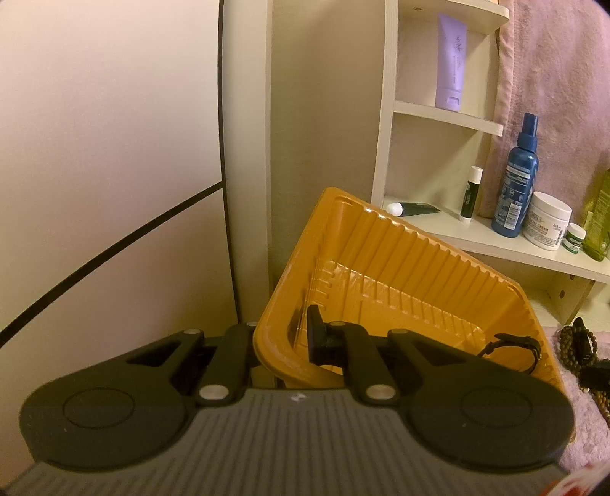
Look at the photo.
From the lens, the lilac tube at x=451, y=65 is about 8.6 inches away.
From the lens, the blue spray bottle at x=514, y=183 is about 10.0 inches away.
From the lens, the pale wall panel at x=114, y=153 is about 8.2 inches away.
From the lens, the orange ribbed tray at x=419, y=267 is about 10.4 inches away.
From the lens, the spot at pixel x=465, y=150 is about 12.1 inches away.
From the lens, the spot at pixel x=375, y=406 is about 2.2 inches away.
